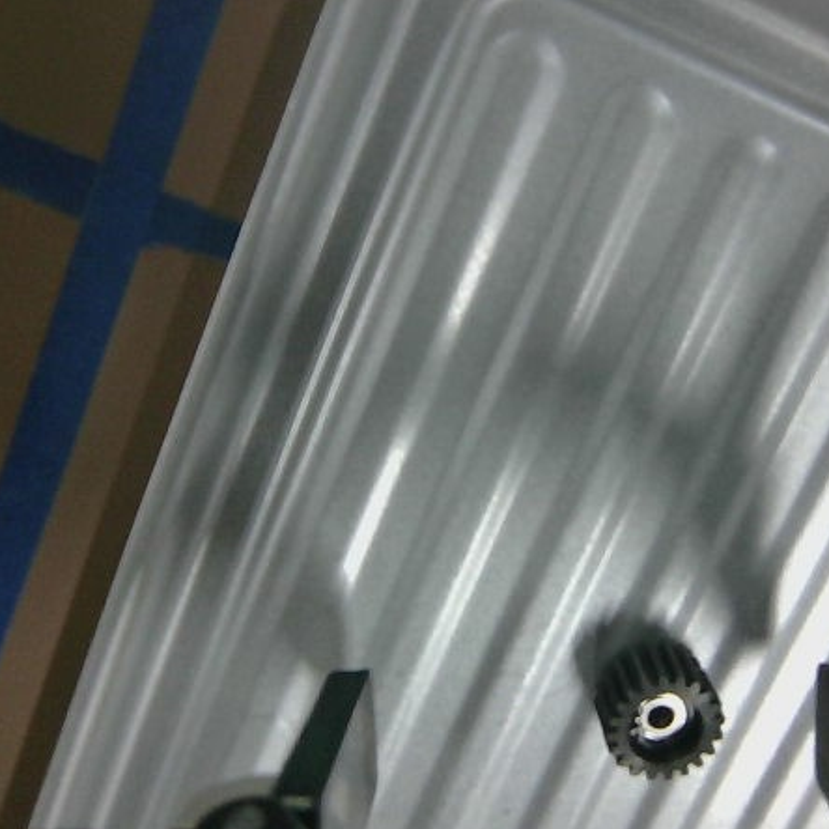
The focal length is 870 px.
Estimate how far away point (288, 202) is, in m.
0.141
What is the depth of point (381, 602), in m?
0.155
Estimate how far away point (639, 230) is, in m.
0.145
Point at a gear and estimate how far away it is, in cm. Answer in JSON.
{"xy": [658, 702], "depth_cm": 15.3}
